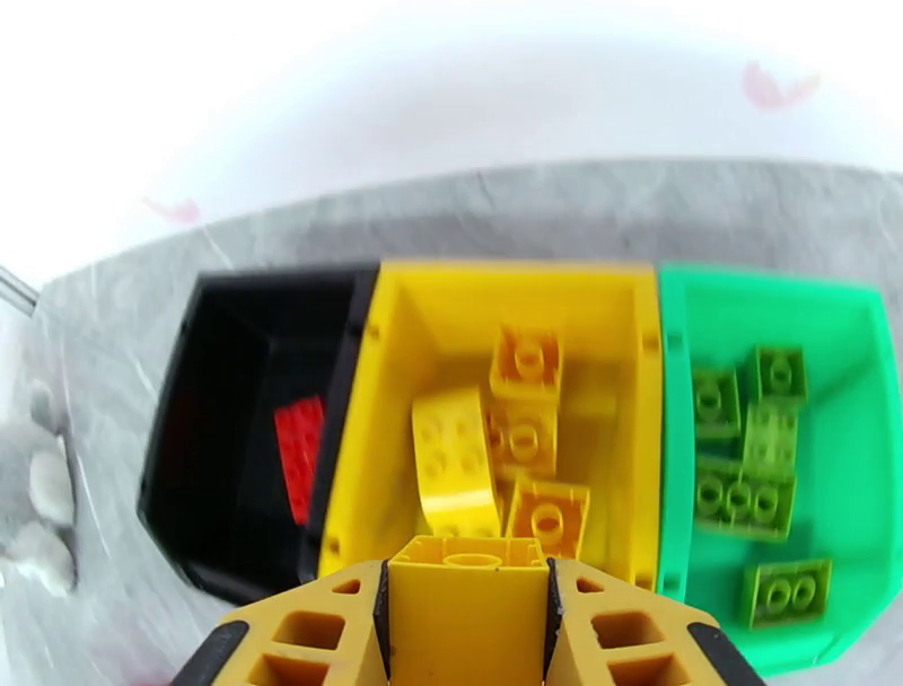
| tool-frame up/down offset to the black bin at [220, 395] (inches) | down 2.3 |
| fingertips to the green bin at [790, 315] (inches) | 7.1 |
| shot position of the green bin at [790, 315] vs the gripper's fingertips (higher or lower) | higher |
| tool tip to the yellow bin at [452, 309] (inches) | 5.8 |
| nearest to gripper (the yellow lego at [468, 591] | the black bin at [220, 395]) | yellow lego |
